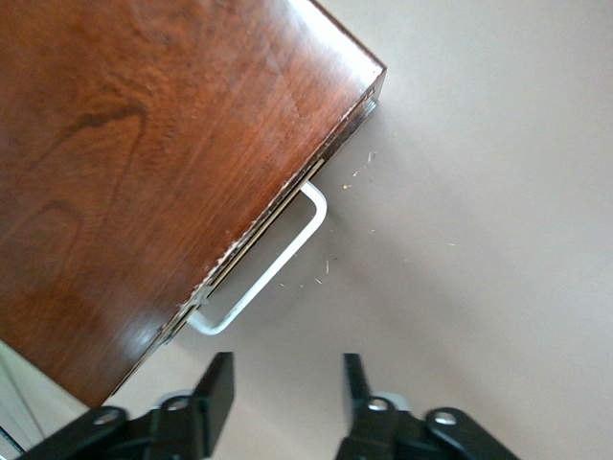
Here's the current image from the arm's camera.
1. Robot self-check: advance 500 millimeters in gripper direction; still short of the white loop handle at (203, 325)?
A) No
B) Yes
A) No
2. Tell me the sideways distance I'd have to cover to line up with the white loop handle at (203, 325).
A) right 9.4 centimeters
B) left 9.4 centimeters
B) left 9.4 centimeters
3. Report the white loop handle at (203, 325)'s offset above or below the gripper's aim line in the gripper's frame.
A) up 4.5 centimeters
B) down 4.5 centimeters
B) down 4.5 centimeters
